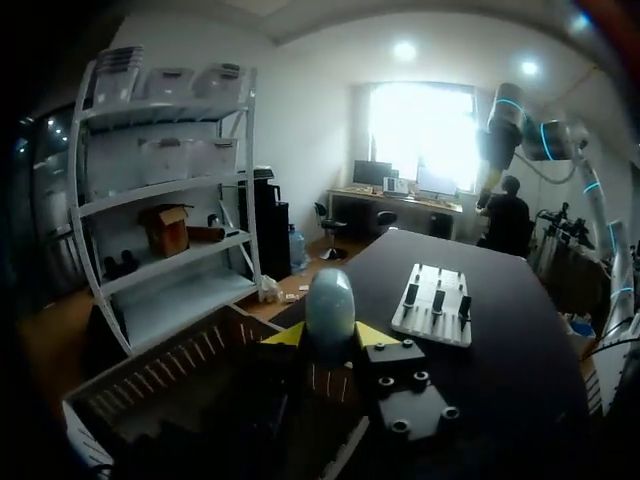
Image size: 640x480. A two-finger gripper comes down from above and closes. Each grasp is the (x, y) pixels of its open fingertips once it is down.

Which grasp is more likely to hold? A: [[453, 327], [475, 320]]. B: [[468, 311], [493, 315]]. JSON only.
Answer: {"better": "A", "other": "finger_hits_object"}

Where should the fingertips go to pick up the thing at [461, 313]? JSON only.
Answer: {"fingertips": [[451, 308], [472, 317]]}

